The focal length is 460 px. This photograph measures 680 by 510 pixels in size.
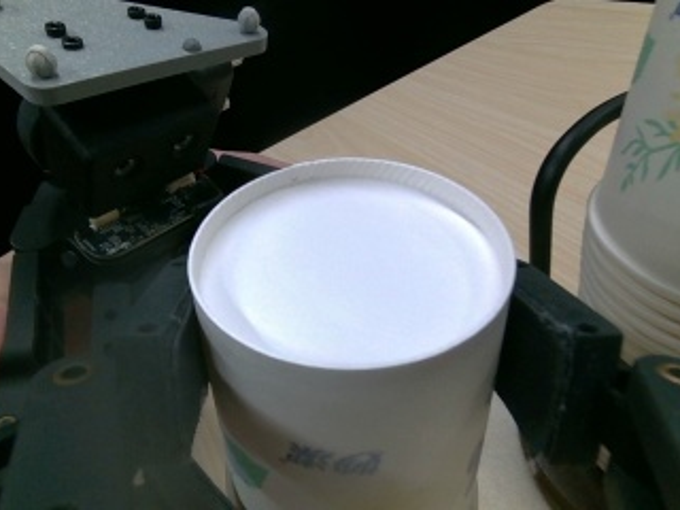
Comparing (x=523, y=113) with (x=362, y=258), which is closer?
(x=362, y=258)

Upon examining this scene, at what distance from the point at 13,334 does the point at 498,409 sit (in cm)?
19.3

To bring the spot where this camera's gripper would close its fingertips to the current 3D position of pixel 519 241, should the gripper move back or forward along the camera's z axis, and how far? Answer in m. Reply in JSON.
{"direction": "forward", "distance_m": 0.177}

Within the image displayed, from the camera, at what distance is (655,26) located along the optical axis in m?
0.102

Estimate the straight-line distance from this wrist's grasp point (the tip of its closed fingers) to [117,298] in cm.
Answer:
6.1

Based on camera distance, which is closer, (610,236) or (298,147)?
(610,236)

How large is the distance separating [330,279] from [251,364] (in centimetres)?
1.9

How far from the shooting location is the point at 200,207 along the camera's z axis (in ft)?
0.478

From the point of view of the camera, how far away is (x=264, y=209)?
8.7cm

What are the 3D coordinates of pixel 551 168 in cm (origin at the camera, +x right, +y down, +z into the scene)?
(5.9, -2.4, 13.4)

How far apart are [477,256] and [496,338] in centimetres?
1.4

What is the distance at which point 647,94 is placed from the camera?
0.105 m

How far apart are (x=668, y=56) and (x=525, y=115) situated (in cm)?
31.3

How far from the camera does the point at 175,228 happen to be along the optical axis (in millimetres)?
139

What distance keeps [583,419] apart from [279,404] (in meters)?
0.049

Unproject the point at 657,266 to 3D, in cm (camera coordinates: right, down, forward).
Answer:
(7.4, 0.3, 11.4)

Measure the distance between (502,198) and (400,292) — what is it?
0.269 metres

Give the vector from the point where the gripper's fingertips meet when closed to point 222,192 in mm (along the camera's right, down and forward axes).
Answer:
(-42, -29, 51)

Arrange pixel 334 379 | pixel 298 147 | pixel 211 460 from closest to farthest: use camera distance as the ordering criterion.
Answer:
pixel 334 379 → pixel 211 460 → pixel 298 147

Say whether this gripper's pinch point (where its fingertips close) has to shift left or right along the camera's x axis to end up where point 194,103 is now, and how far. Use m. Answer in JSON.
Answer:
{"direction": "left", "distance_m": 0.040}

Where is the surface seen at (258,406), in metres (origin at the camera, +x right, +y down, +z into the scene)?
(-0.013, 0.024, 0.072)

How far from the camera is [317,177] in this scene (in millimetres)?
92

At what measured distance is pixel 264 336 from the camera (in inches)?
2.75

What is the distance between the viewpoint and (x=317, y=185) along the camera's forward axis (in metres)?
0.091

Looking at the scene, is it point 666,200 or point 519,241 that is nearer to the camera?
point 666,200

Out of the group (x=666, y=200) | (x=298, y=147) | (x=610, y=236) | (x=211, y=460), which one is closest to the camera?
(x=666, y=200)

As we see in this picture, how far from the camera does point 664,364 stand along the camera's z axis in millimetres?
70
